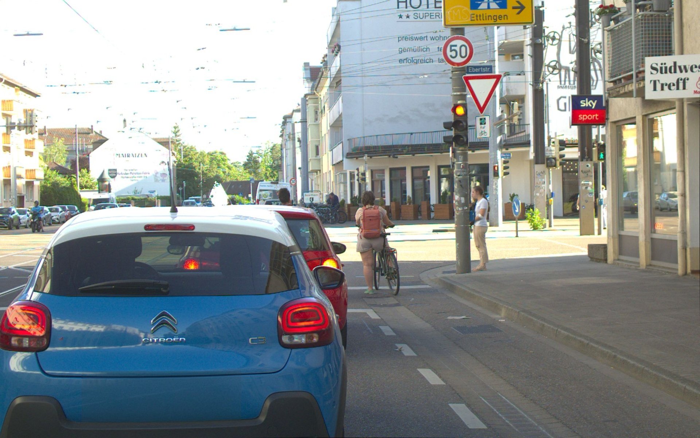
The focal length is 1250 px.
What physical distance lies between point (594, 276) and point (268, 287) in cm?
1534

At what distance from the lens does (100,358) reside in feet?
18.2

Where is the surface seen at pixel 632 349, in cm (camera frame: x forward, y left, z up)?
(1135, -259, -122)

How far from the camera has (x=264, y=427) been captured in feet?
18.3

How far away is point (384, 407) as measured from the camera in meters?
9.30

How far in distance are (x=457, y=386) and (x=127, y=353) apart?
17.1 ft

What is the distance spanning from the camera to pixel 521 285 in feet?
62.4

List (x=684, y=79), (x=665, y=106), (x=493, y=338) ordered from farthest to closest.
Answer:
(x=665, y=106)
(x=684, y=79)
(x=493, y=338)

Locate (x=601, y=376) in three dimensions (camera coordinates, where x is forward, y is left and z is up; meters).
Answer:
(10.64, -2.16, -1.37)

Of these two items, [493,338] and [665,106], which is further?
[665,106]

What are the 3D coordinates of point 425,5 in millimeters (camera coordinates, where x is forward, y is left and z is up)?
(74003, -4620, 12304)

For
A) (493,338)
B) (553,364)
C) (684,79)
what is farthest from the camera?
(684,79)

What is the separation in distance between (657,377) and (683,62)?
880 centimetres

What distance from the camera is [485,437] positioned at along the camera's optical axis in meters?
8.06

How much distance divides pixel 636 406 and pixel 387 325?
6613mm

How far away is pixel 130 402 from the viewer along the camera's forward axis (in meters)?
5.47

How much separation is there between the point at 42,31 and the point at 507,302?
5564 centimetres

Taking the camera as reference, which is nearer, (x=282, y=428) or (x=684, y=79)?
(x=282, y=428)

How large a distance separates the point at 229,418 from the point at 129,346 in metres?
0.54

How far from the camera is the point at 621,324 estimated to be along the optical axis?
44.1ft

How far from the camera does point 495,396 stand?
9929 mm

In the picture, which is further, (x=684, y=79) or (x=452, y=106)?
(x=452, y=106)

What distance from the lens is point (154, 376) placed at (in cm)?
554
